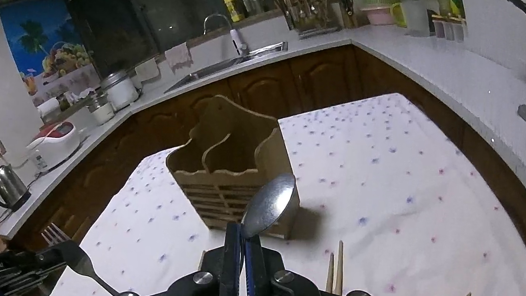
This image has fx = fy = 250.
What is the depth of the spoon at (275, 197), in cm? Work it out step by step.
True size ≈ 3.6 cm
Edges: (242, 230), (295, 179)
Size in pixels = √((295 − 242)² + (230 − 179)²) = 74 px
Distance from the camera = focal length × true size ÷ size in pixels = 250 × 3.6 ÷ 74 = 12.2 cm
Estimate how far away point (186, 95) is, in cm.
139.1
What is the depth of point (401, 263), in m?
0.21
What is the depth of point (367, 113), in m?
0.49
